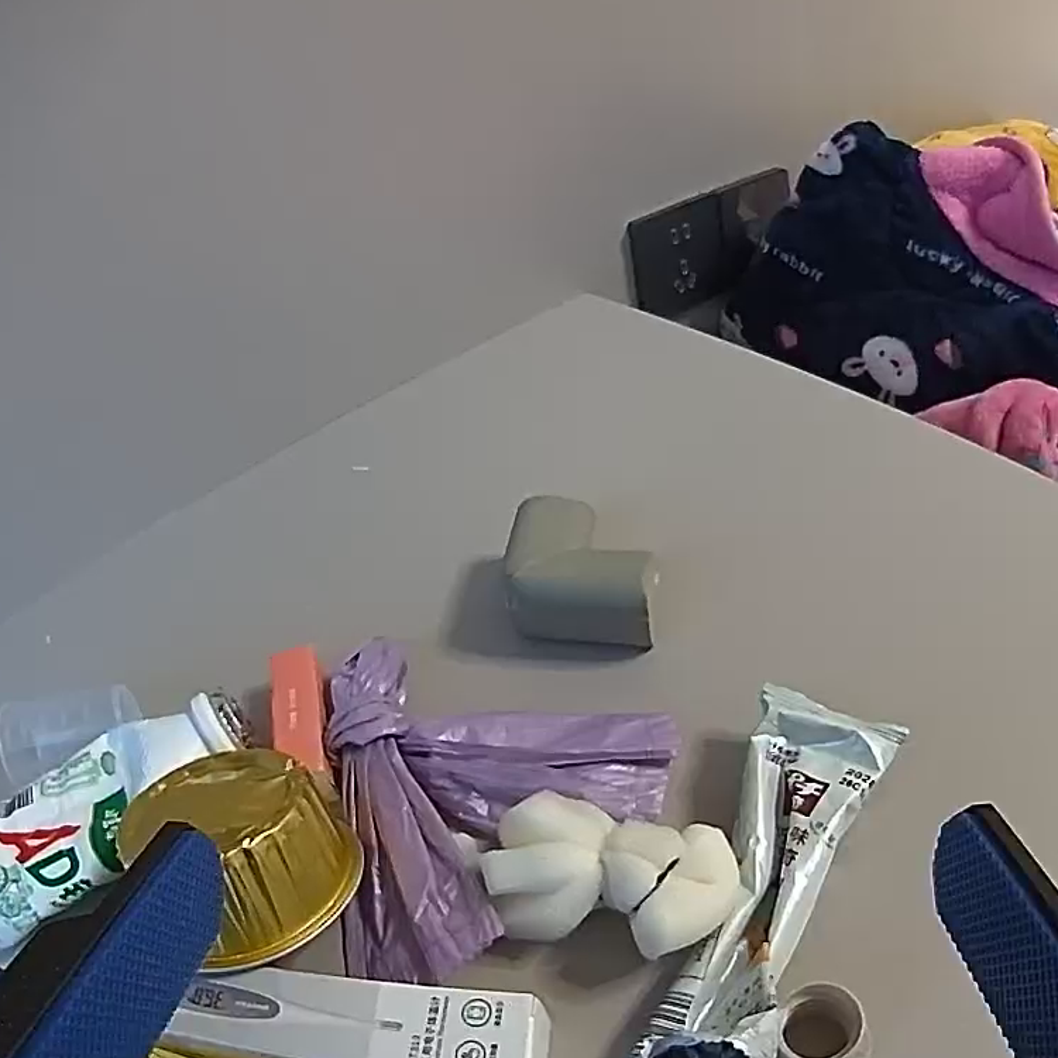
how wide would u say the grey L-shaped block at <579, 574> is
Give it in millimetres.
59
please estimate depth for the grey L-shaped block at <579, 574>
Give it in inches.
12.6
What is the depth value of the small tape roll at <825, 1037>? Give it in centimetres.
19.6
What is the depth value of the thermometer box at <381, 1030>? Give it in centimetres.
20.5
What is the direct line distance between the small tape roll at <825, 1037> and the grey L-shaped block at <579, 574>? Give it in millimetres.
185
